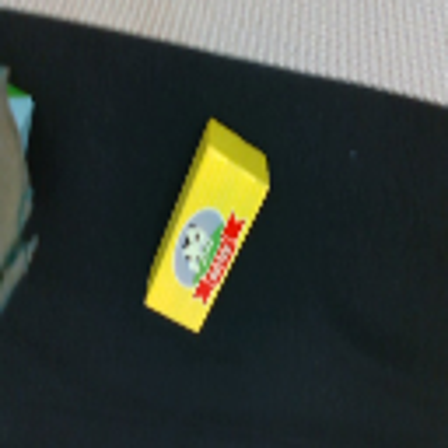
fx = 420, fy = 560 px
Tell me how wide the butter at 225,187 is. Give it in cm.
3.7 cm.
